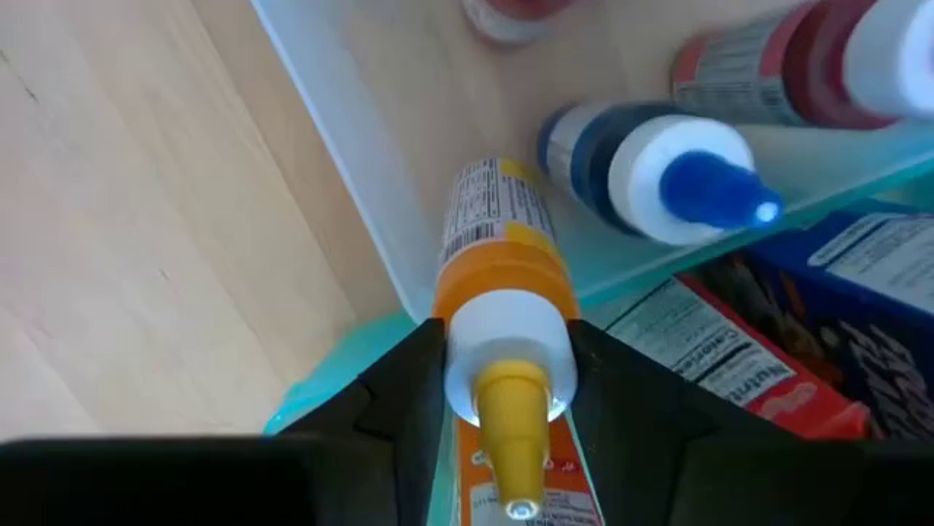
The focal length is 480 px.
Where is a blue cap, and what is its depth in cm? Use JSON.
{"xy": [715, 195], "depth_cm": 8.5}
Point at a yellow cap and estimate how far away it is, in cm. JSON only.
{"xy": [511, 386], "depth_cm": 8.2}
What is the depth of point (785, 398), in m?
0.097
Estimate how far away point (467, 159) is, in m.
0.192
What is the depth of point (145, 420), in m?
0.228
